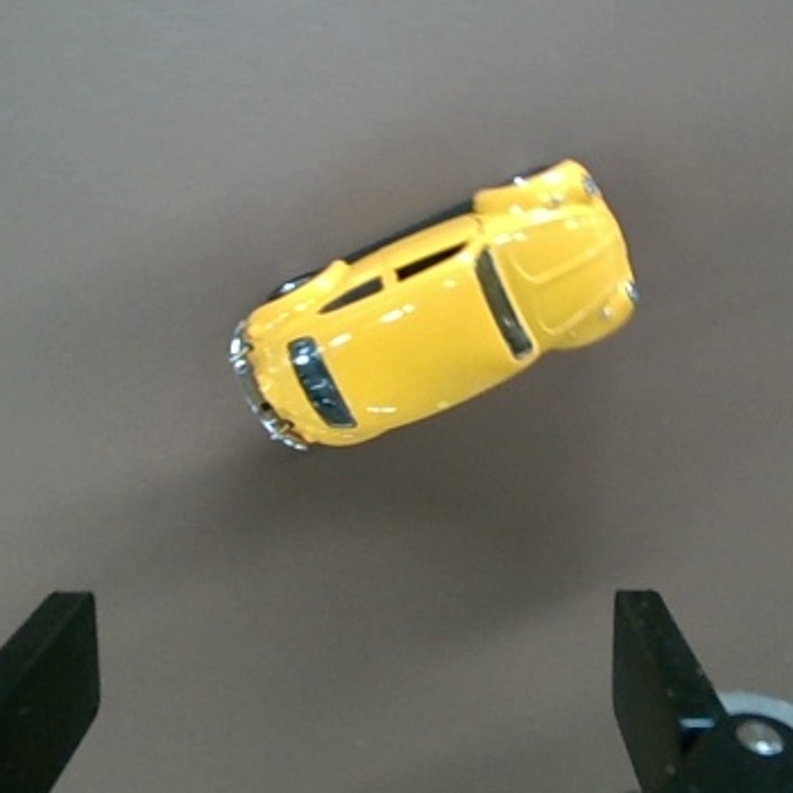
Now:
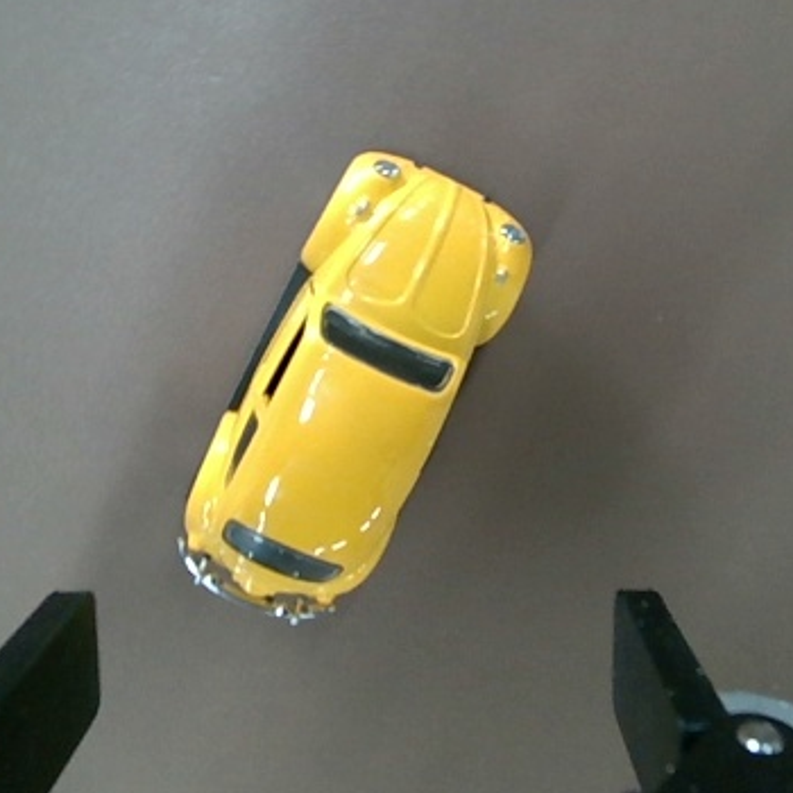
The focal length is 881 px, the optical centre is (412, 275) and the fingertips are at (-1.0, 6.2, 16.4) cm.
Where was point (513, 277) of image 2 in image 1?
[609, 320]
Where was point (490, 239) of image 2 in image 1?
[615, 285]
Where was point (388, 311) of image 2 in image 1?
[520, 280]
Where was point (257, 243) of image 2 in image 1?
[446, 164]
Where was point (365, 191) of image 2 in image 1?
[564, 190]
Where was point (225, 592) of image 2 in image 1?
[243, 378]
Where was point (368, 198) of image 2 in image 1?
[563, 196]
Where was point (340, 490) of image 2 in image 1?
[400, 374]
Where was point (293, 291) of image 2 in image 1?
[450, 215]
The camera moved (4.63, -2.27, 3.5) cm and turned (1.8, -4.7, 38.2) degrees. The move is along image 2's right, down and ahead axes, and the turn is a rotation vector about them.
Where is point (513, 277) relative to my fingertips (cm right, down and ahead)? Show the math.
Match in image 1: (609, 320)
Lens distortion: small
Corrected for the turn = (609, 320) rotated by (-1.8, 4.7, -38.2) degrees = (675, 189)
Parallax in x = 675 - 513 = 162 px
Pixels from centre = 675 - 412 = 263 px
Depth = (focal length * move right - pixels from centre * move ahead) / parallax = (881 * 4.63 - 263 * 3.5) / 162 = (4079.03 - 920.5) / 162 = 3158.53 / 162 = 19.5 cm
Right of the camera = (x - centre x) * depth / focal length = (513 - 412) * 19.5 / 881 = 2.2 cm
Down from the camera = (y - centre y) * depth / focal length = (277 - 275) * 19.5 / 881 = 0.0 cm
Offset = (right, down, depth) - fingertips = (2.2, 0.0, 19.5) - (-1.0, 6.2, 16.4) = (3.2, -6.2, 3.1) cm
If I closed now, would that point be between the fingertips? no
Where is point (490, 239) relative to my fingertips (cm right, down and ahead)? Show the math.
Match in image 1: (615, 285)
Lens distortion: small
Corrected for the turn = (615, 285) rotated by (-1.8, 4.7, -38.2) degrees = (658, 157)
Parallax in x = 658 - 490 = 168 px
Pixels from centre = 658 - 412 = 246 px
Depth = (focal length * move right - pixels from centre * move ahead) / parallax = (881 * 4.63 - 246 * 3.5) / 168 = (4079.03 - 861) / 168 = 3218.03 / 168 = 19.2 cm
Right of the camera = (x - centre x) * depth / focal length = (490 - 412) * 19.2 / 881 = 1.7 cm
Down from the camera = (y - centre y) * depth / focal length = (239 - 275) * 19.2 / 881 = -0.8 cm
Offset = (right, down, depth) - fingertips = (1.7, -0.8, 19.2) - (-1.0, 6.2, 16.4) = (2.7, -7.0, 2.8) cm
If I closed now, would that point be between the fingertips? no
